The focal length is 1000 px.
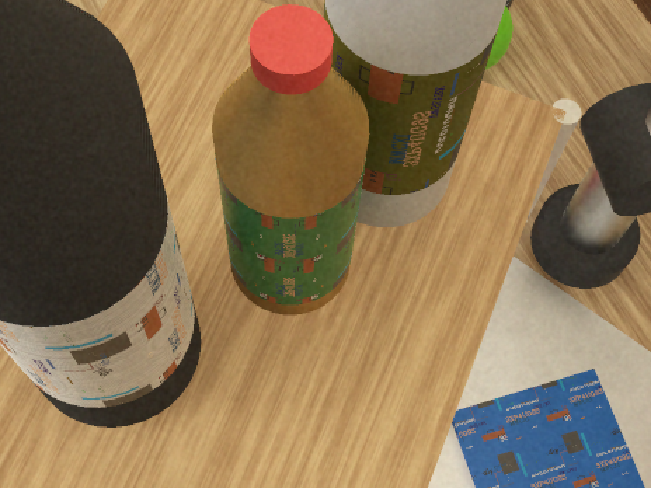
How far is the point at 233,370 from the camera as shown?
0.518 metres

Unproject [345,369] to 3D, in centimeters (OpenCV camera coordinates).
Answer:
(1.1, 6.5, 52.1)

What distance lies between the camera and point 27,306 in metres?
0.343

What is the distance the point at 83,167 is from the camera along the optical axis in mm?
293

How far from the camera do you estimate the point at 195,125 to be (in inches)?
22.70

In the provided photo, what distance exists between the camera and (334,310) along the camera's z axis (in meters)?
0.534

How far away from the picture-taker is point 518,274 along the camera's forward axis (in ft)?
2.760

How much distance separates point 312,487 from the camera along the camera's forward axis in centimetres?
49.6

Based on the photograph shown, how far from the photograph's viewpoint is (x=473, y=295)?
0.540 m

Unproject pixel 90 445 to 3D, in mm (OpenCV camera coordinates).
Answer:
(-118, 101, 500)

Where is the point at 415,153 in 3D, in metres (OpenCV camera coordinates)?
(0.043, -0.043, 0.480)

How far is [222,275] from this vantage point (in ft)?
1.771
